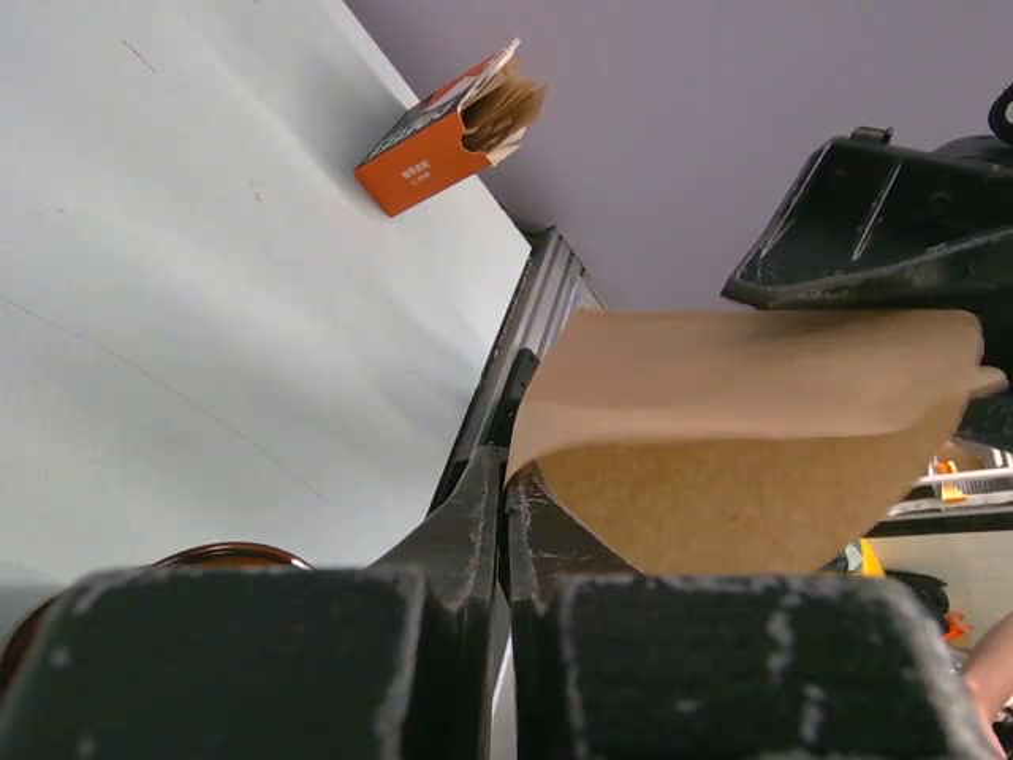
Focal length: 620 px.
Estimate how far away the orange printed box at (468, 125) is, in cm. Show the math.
Physical size ≈ 17.9 cm
Edge pixels: (369, 191), (536, 82)
Size in pixels = √((536 − 369)² + (191 − 82)²) = 199 px
Depth = focal length × physical size ÷ size in pixels = 620 × 17.9 ÷ 199 = 55.8 cm
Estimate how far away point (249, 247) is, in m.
0.469
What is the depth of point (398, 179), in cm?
55.8
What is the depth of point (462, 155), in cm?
51.7
